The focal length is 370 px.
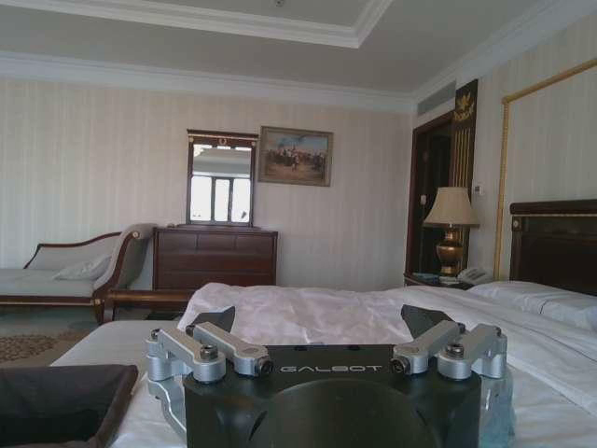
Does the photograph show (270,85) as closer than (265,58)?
No

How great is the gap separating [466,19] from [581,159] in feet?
4.236

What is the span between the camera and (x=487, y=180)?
9.353ft

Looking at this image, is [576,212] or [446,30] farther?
[446,30]

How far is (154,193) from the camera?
12.257ft

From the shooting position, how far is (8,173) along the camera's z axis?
3.491 meters

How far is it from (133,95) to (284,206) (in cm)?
188.3

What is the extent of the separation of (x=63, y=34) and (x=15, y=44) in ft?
2.027

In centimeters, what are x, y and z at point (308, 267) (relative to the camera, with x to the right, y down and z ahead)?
(8.9, 42.3, 403.2)

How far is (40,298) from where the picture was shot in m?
2.941

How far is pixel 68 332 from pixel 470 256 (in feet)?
10.794

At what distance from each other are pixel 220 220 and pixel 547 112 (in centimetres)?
291.4

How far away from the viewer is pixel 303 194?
13.131 feet

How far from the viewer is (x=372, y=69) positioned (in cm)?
349.8

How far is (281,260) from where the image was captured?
156.71 inches

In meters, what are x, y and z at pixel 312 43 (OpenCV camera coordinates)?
(0.098, -1.529, 3.017)

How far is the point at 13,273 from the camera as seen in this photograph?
3.150 meters

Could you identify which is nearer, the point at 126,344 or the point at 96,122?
the point at 126,344

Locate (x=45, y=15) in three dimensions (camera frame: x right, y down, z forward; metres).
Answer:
(-1.901, -1.592, 2.721)

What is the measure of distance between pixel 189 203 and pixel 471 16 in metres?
2.900

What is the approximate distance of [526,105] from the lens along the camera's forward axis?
2.491m

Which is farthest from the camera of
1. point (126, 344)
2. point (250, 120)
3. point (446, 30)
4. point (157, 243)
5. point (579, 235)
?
point (250, 120)

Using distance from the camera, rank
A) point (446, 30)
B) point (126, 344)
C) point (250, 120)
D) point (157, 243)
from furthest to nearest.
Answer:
point (250, 120) > point (157, 243) > point (446, 30) > point (126, 344)
